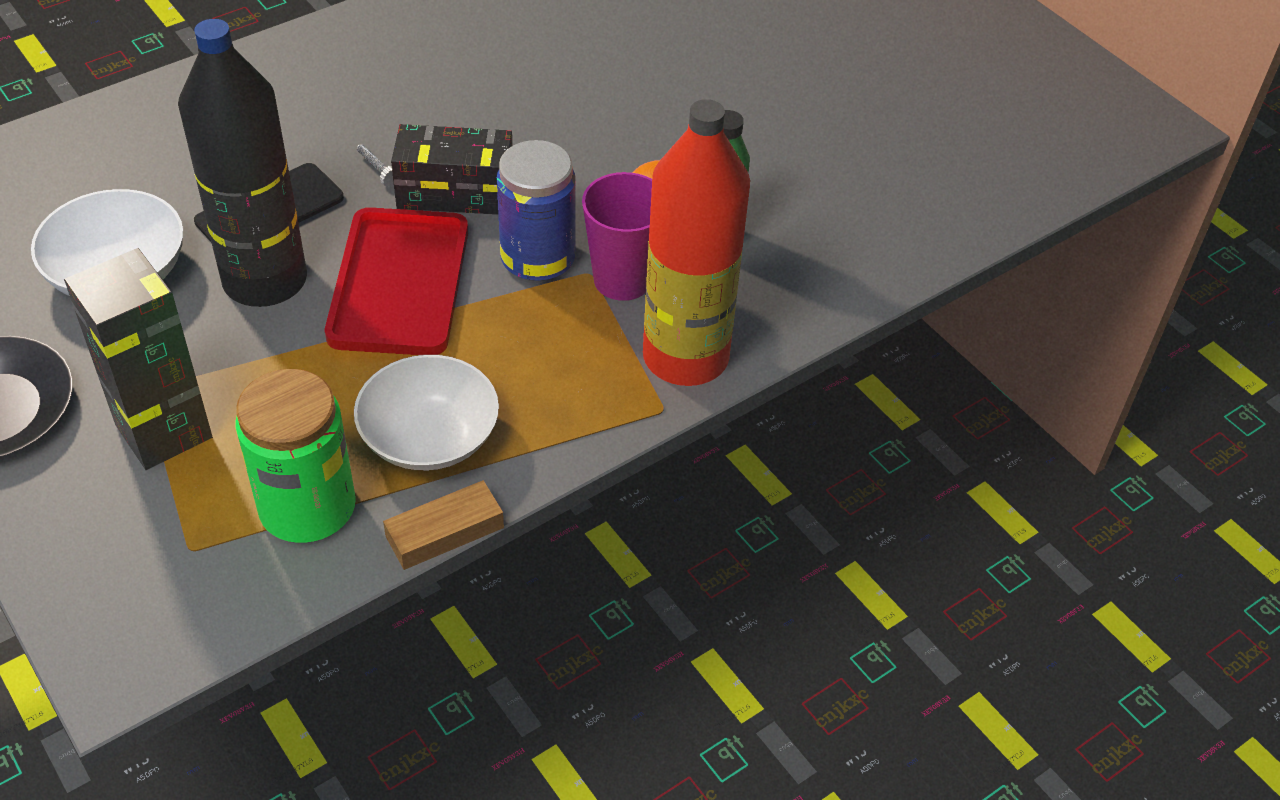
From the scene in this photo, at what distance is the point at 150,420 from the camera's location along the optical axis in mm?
1398

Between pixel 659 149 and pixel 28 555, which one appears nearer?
pixel 28 555

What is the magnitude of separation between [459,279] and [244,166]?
0.27 meters

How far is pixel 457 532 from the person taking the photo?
138.0 cm

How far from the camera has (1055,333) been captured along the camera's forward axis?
7.313 feet

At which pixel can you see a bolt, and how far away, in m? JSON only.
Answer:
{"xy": [378, 165], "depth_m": 1.703}

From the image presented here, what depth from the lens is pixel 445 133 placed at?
65.34 inches

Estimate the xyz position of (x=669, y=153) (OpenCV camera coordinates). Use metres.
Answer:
(0.026, -0.218, 1.364)

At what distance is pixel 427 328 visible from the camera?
1.56 metres

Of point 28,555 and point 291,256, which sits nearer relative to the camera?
point 28,555

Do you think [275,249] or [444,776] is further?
[444,776]

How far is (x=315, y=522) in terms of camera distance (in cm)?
136.7

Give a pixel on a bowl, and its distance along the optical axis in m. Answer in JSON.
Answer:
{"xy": [426, 411], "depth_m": 1.491}

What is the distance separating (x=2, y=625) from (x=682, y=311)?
1.15m

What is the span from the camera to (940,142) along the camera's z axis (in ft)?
5.86

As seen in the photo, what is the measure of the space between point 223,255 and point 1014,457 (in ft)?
4.16

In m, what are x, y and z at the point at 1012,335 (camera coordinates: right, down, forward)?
(0.559, -0.097, 2.314)

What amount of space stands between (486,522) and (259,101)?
1.437 ft

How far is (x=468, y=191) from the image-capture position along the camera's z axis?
1.66m
